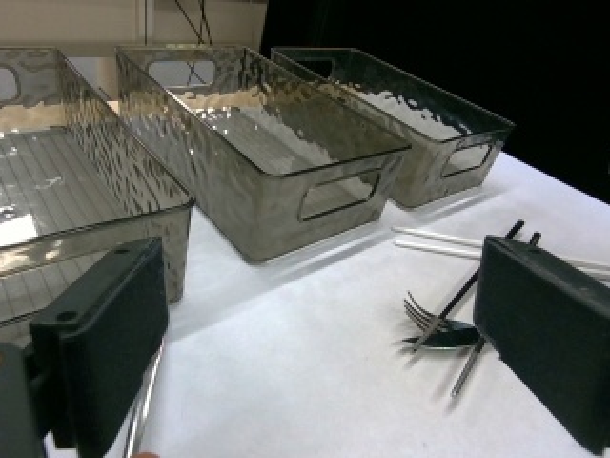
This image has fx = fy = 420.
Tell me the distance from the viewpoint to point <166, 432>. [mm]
194
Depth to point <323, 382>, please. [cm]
23.7
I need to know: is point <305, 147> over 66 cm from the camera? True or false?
False
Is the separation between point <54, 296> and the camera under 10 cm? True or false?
False
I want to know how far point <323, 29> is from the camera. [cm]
106.4
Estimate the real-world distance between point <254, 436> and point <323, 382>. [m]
0.051
